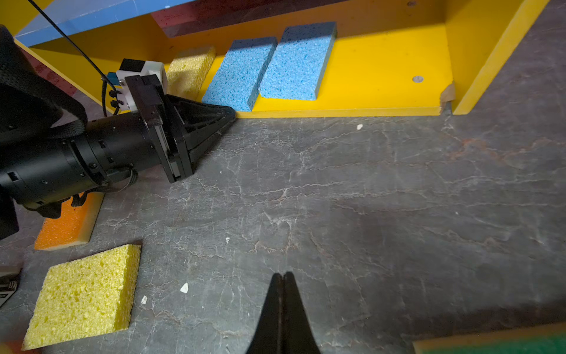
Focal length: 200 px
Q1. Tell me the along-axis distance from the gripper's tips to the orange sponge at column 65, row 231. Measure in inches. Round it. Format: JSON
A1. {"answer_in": 5}

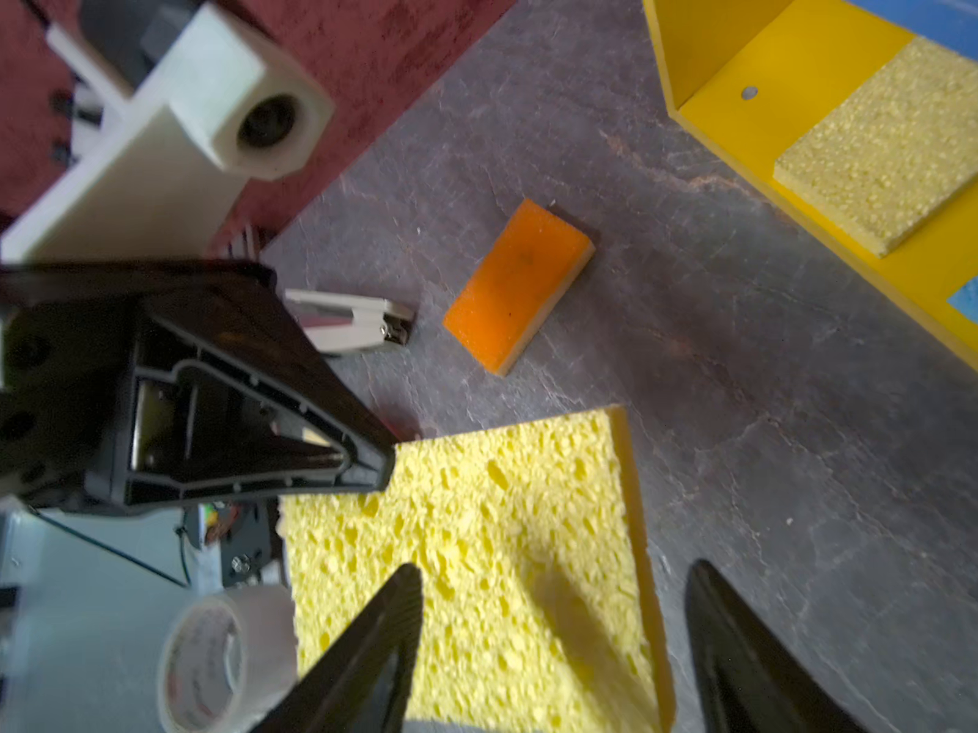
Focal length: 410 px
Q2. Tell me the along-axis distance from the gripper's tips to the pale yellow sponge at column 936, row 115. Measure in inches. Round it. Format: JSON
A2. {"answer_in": 7}

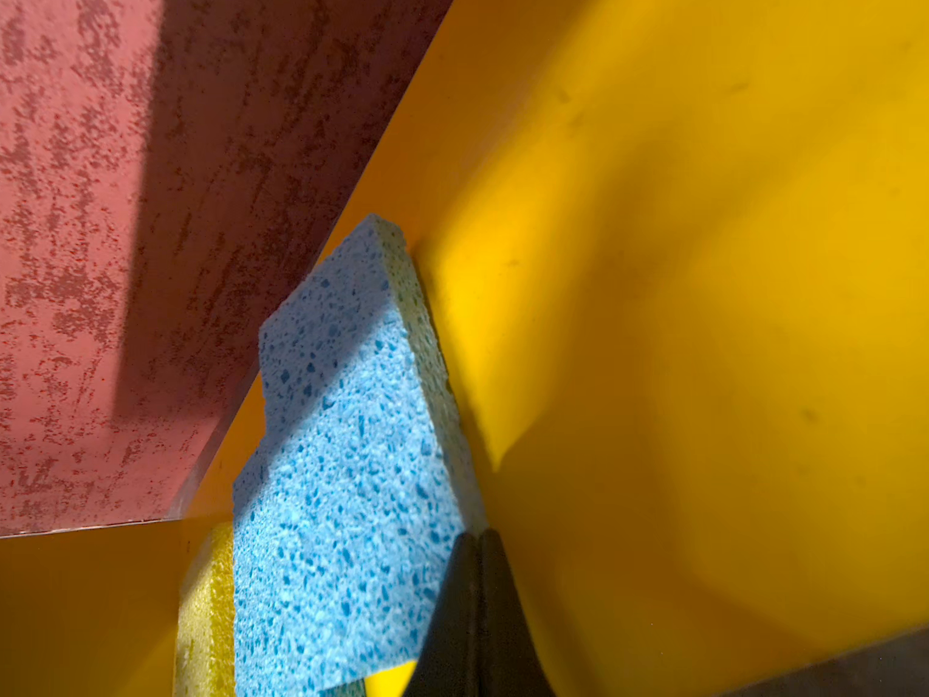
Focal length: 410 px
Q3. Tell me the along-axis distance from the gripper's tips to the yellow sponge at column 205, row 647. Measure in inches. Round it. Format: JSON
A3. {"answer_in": 2}

